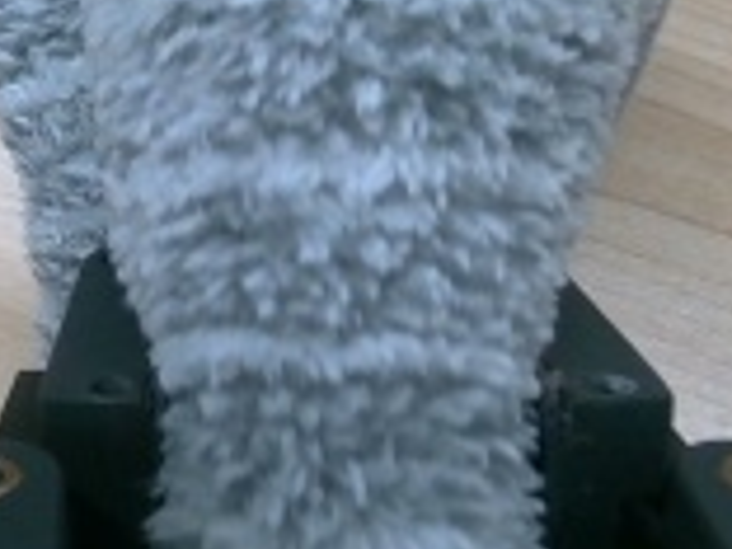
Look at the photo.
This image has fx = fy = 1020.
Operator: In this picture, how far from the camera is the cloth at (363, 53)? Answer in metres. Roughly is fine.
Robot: About 0.07 m.
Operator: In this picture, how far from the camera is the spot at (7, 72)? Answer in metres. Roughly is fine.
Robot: About 0.09 m.
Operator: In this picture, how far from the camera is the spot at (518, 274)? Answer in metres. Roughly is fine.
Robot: About 0.08 m.
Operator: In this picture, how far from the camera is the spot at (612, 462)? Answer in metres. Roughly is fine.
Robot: About 0.08 m.
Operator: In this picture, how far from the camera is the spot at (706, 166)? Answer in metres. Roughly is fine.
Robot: About 0.15 m.
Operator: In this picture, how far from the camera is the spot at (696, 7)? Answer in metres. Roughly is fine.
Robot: About 0.15 m.
